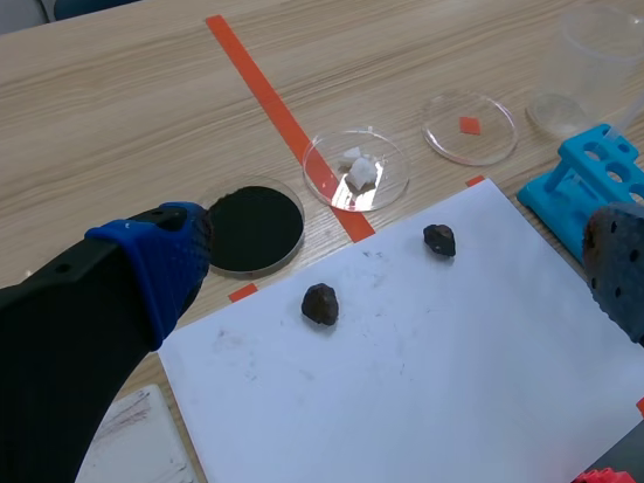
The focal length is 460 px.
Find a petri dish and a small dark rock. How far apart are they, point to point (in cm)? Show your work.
Petri dish: at (468, 126), depth ≈ 44.1 cm
Small dark rock: at (320, 306), depth ≈ 31.5 cm
Offset across the image ≈ 20.0 cm
Depth offset = 44.1 − 31.5 = 12.6 cm
Total distance = √(offset across the image² + depth offset²) = √(20.0² + 12.6²) = 23.6 cm
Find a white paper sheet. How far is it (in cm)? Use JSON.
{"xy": [473, 377], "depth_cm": 31.2}
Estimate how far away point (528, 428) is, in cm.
29.6
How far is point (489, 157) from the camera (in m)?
0.422
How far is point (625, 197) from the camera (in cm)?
31.1
